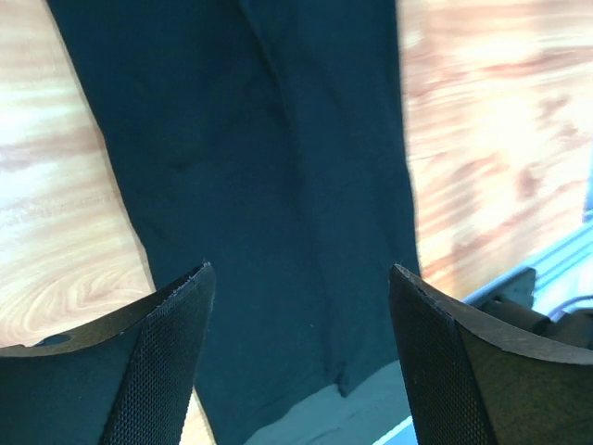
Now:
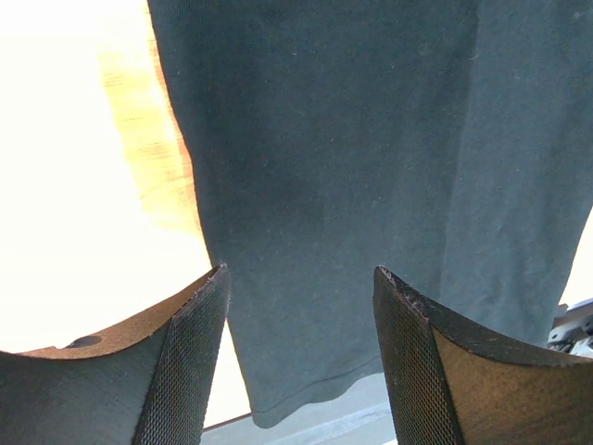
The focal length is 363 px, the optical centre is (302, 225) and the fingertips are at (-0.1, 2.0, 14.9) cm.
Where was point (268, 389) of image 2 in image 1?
[226, 415]
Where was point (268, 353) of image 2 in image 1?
[218, 383]
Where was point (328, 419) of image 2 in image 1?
[285, 443]
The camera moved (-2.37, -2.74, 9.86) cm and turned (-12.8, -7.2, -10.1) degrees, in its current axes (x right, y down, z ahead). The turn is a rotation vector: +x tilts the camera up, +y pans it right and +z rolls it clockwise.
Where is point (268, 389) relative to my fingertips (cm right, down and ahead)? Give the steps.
In image 1: (226, 415)
Lens distortion: small
Corrected for the turn = (226, 415) rotated by (12.8, 7.2, 10.1) degrees = (255, 308)
Disparity in y = 308 - 389 = -81 px
Pixels from centre = 308 - 225 = 83 px
Depth = (focal length * move down - pixels from centre * move ahead) / disparity = (363 * (-2.74) - 83 * 9.86) / (-81) = (-994.62 - 818.38) / (-81) = -1813 / (-81) = 22.4 cm
Right of the camera = (x - centre x) * depth / focal length = (268 - 302) * 22.4 / 363 = -2.1 cm
Down from the camera = (y - centre y) * depth / focal length = (389 - 225) * 22.4 / 363 = 10.1 cm
From the fingertips = (right, down, depth) - fingertips = (-2.1, 10.1, 22.4) - (-0.1, 2.0, 14.9) = (-2.0, 8.1, 7.5) cm
Between the fingers? no
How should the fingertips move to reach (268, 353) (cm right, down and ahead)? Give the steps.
In image 1: (218, 383)
Lens distortion: small
Corrected for the turn = (218, 383) rotated by (12.8, 7.2, 10.1) degrees = (251, 280)
Disparity in y = 280 - 353 = -73 px
Pixels from centre = 280 - 225 = 55 px
Depth = (focal length * move down - pixels from centre * move ahead) / disparity = (363 * (-2.74) - 55 * 9.86) / (-73) = (-994.62 - 542.3) / (-73) = -1536.92 / (-73) = 21.1 cm
Right of the camera = (x - centre x) * depth / focal length = (268 - 302) * 21.1 / 363 = -2.0 cm
Down from the camera = (y - centre y) * depth / focal length = (353 - 225) * 21.1 / 363 = 7.4 cm
From the fingertips = (right, down, depth) - fingertips = (-2.0, 7.4, 21.1) - (-0.1, 2.0, 14.9) = (-1.9, 5.4, 6.2) cm
Between the fingers? no
